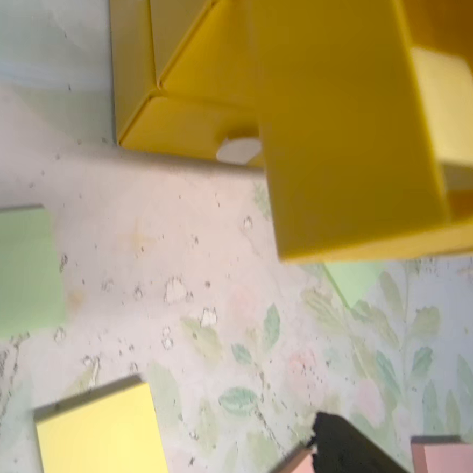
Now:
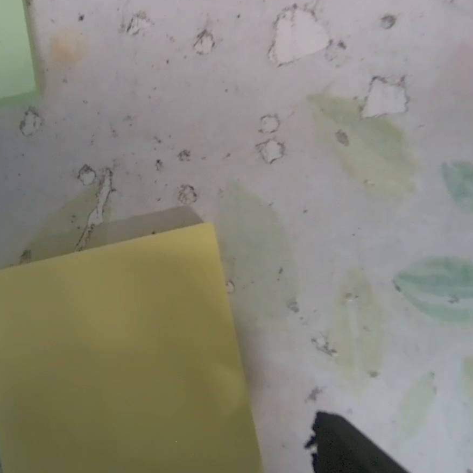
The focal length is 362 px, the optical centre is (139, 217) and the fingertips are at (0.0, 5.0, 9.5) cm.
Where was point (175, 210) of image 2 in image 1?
[129, 376]
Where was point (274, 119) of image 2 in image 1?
[168, 328]
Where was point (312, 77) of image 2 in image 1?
[181, 309]
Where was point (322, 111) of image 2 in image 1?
[186, 324]
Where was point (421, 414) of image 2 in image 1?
[233, 463]
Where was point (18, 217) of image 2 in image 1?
[52, 386]
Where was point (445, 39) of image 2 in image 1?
[228, 292]
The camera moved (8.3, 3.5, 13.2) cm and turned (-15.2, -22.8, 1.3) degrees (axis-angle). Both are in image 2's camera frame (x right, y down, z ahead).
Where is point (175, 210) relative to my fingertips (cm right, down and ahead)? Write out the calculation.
In image 1: (129, 376)
Lens distortion: small
With the camera's turn undone = (129, 376) rotated by (15.2, 22.8, -1.3) degrees = (278, 276)
Disparity in x = 278 - 175 = 103 px
Pixels from centre = 278 - 139 = 139 px
Depth = (focal length * move right - pixels from centre * move ahead) / disparity = (362 * 8.3 - 139 * 13.2) / 103 = (3004.6 - 1834.8) / 103 = 1169.8 / 103 = 11.4 cm
Right of the camera = (x - centre x) * depth / focal length = (175 - 139) * 11.4 / 362 = 1.1 cm
Down from the camera = (y - centre y) * depth / focal length = (210 - 217) * 11.4 / 362 = -0.2 cm
From the fingertips = (right, down, depth) - fingertips = (1.1, -0.2, 11.4) - (0.0, 5.0, 9.5) = (1.1, -5.2, 1.9) cm
Between the fingers? no
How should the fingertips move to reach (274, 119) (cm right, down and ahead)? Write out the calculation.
In image 1: (168, 328)
Lens distortion: small, but non-square pixels can throw off triangulation
Depth ≈ 12.0 cm
Right of the camera ≈ 4.5 cm
Down from the camera ≈ -3.1 cm
From the fingertips = (right, down, depth) - fingertips = (4.5, -3.1, 12.0) - (0.0, 5.0, 9.5) = (4.5, -8.1, 2.5) cm
Between the fingers? no
